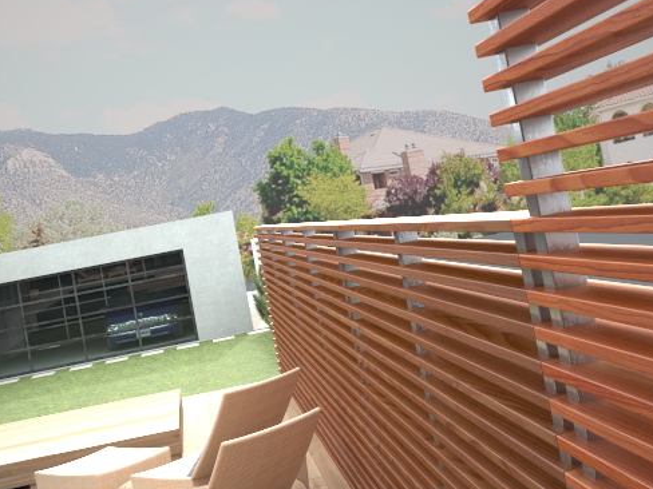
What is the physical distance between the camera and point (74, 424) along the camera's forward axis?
453 inches

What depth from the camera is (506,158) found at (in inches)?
110

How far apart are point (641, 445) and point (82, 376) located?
75.5 feet

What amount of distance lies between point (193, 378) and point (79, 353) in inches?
295

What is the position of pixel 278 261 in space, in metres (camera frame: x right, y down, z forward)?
(-0.46, 0.15, 11.45)

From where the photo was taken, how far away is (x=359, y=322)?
245 inches

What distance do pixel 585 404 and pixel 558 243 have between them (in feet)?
1.18

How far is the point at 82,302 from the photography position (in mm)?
27200

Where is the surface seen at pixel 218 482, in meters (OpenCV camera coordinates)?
(-0.53, 1.15, 5.95)

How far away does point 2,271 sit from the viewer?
26832 mm

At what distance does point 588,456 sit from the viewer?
2.68 m

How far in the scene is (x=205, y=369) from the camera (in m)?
21.6

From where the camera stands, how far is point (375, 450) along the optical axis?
21.1 ft

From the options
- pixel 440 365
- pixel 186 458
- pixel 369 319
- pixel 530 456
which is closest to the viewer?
pixel 530 456

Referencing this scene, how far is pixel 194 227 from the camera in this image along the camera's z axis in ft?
89.7

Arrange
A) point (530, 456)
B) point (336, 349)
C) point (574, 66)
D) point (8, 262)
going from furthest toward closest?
point (8, 262)
point (336, 349)
point (530, 456)
point (574, 66)

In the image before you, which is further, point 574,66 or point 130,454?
point 130,454

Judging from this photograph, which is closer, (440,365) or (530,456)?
(530,456)

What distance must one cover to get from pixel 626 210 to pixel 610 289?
32 centimetres

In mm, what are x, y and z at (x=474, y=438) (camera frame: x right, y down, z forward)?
(458, 598, 3837)

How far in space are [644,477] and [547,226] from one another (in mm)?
541

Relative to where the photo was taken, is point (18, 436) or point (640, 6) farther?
point (18, 436)

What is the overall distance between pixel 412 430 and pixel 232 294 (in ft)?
74.1
